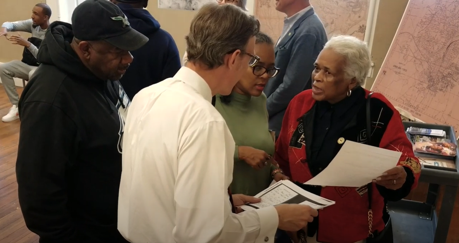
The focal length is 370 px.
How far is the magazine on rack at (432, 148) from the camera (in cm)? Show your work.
Opposite edges: (413, 146), (456, 149)
Actual span ≈ 25.0 cm
Apparent span = sqrt((456 - 413)^2 + (149 - 146)^2) = 43 px
Depth = focal length * actual span / apparent span = 370 * 25.0 / 43 = 215.1 cm
